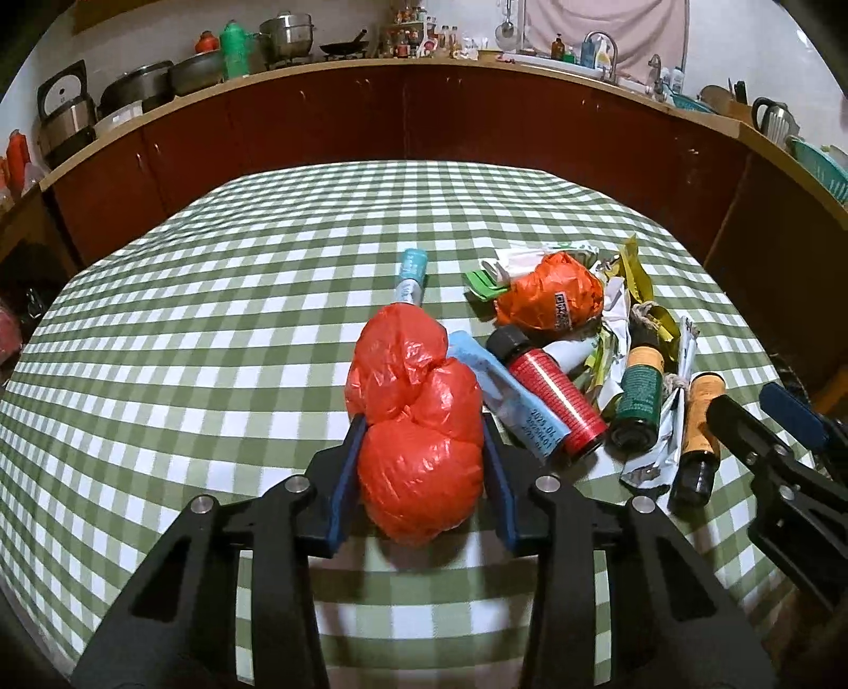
Input: Report x, y, z in cm for the pale blue tube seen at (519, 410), relative to the camera, with axes x right, y down, z forward.
Output: (3.9, 2.7, 12.9)
